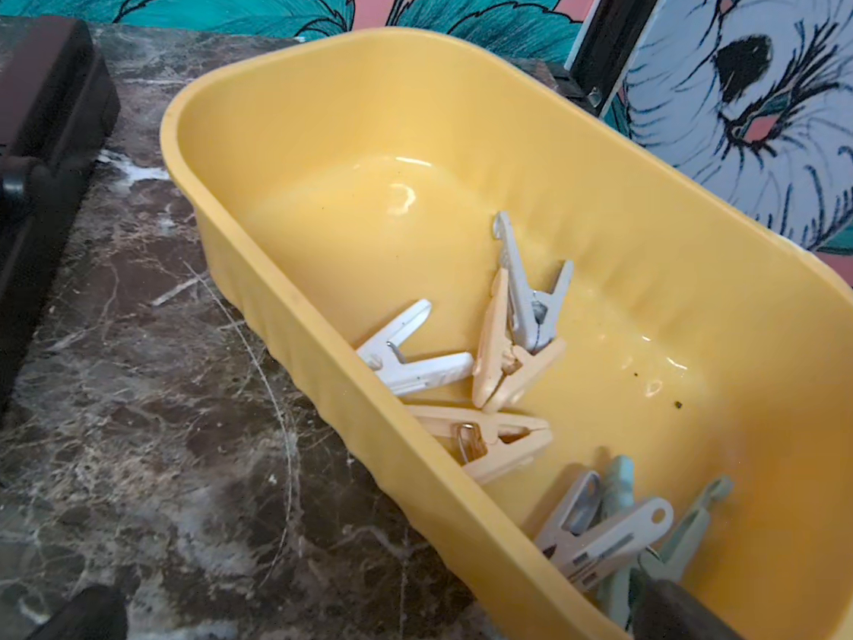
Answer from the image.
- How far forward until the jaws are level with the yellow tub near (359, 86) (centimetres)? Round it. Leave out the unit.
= 20
